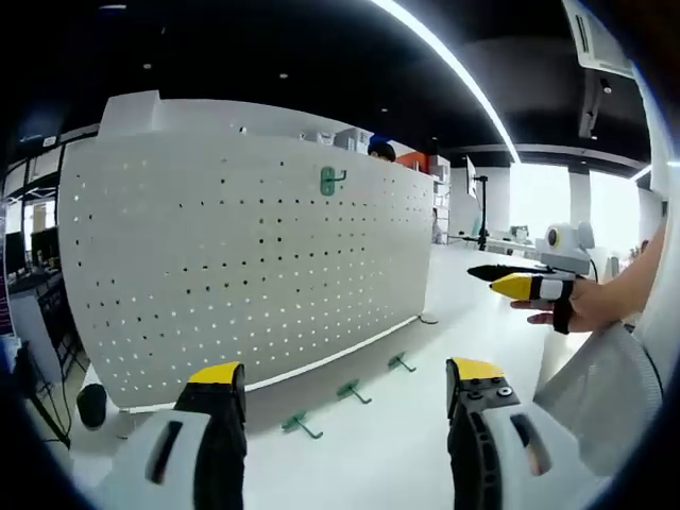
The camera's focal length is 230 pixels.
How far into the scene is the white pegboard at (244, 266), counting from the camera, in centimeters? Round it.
27 centimetres
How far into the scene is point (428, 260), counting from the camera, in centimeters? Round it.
55 centimetres
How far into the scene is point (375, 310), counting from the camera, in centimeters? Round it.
45 centimetres
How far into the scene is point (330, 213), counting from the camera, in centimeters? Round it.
34 centimetres
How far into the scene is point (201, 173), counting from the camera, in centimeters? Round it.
21 centimetres
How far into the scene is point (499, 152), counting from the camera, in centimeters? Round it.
389 centimetres
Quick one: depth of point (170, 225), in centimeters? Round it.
20 centimetres
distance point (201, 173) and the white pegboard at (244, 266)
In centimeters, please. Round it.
13 centimetres
